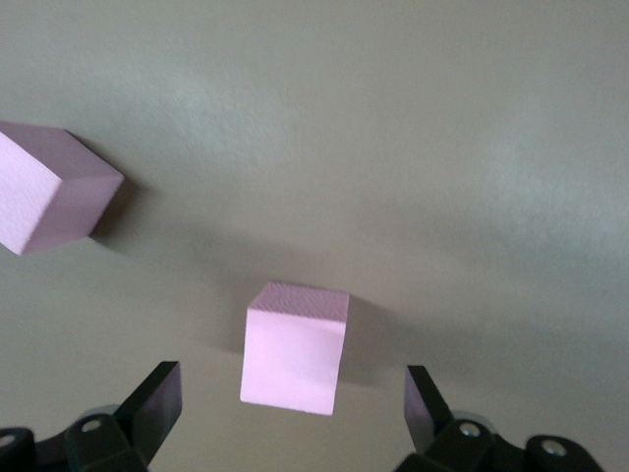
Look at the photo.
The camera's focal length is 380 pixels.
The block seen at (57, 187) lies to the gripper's left.
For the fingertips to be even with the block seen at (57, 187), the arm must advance 7.0 centimeters.
